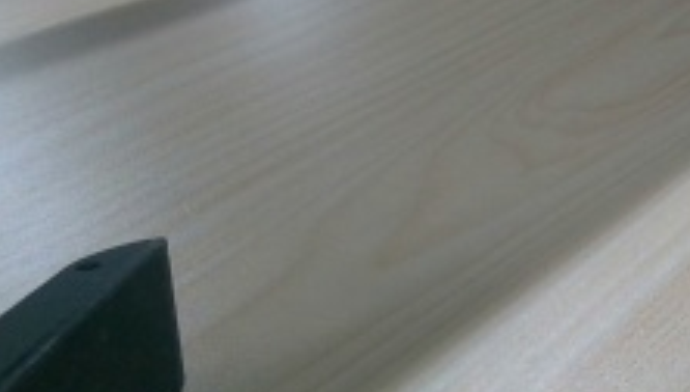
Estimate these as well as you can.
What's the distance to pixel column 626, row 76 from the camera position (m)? Approximately 0.257 meters.
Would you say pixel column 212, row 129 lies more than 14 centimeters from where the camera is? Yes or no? Yes.
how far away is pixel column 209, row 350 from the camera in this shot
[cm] Roughly 17.4 centimeters from the viewpoint.
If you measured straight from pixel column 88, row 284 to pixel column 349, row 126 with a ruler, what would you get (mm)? Around 169 millimeters, point to point.
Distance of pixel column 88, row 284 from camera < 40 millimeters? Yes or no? No.
